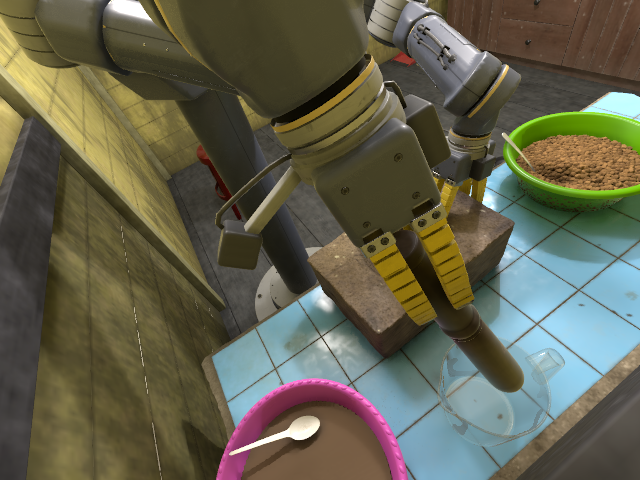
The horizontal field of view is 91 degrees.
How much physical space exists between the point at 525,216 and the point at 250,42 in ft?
2.468

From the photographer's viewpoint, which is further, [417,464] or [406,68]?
[406,68]

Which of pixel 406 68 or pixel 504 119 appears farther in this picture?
pixel 406 68

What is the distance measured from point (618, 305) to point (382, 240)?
24.17 inches

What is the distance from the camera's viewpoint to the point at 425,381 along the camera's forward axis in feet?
1.757

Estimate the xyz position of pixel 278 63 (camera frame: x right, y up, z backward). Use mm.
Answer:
(-17, 72, -129)

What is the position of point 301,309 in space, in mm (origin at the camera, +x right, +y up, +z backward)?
(-40, -151, -685)

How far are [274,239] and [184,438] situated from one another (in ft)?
2.111

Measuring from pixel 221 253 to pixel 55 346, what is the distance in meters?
0.475

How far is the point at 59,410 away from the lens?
0.421m

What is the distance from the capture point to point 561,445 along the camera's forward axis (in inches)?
7.90

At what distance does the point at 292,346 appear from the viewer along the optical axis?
63.5cm

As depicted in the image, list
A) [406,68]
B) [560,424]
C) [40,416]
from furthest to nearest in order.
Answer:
[406,68]
[560,424]
[40,416]

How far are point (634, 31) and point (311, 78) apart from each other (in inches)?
105.37

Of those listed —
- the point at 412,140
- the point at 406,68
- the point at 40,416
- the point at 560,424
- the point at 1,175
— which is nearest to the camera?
the point at 412,140

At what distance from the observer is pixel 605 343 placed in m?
0.508

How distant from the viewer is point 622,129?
689mm

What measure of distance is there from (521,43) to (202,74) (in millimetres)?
2784

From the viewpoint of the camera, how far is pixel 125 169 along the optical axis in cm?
154.7

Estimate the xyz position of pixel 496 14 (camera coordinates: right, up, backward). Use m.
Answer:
(1.329, 1.699, -2.370)

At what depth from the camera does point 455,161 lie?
1.664 feet

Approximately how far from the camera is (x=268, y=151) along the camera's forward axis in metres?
2.540

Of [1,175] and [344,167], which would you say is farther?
[1,175]
